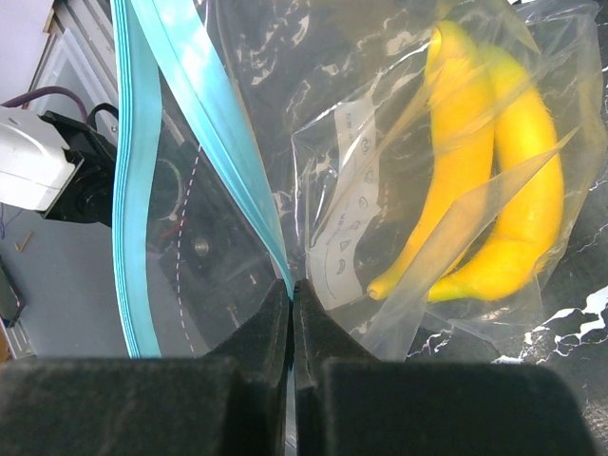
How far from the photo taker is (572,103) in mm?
252

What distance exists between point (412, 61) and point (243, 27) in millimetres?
170

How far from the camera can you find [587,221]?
25.4cm

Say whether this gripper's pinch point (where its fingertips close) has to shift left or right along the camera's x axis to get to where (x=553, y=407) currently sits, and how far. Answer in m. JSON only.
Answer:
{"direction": "right", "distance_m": 0.024}

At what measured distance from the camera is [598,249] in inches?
9.92

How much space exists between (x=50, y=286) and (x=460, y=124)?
632 millimetres

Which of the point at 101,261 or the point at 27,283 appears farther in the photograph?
the point at 27,283

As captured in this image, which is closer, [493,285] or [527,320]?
[493,285]

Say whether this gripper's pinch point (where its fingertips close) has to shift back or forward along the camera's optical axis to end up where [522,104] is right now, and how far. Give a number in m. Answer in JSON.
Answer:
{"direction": "forward", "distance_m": 0.093}

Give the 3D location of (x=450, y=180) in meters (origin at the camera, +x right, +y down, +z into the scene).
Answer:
(0.091, -0.029, 0.256)

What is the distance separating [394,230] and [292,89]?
0.498 ft

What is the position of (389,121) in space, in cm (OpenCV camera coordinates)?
(6.4, -8.1, 31.4)

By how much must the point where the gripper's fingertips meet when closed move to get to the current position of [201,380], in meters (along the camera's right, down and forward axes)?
(-0.004, -0.008, -0.116)

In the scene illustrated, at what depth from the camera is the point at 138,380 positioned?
0.033 metres

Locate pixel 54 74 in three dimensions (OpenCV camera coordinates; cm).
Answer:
(-34.9, -21.5, 56.8)

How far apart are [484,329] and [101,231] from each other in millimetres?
472

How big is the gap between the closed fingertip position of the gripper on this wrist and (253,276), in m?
0.258

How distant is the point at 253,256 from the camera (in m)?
0.399

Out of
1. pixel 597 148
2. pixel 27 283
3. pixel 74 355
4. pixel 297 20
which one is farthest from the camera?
pixel 27 283

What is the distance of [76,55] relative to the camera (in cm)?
53.5

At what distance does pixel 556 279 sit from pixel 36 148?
36.5 centimetres

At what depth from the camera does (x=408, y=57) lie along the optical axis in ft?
0.992

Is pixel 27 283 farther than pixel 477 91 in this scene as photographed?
Yes

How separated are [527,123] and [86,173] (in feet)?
1.026

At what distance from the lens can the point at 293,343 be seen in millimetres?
101

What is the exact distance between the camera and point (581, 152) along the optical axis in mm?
252

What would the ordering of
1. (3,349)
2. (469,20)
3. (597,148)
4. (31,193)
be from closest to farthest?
(597,148) → (469,20) → (31,193) → (3,349)
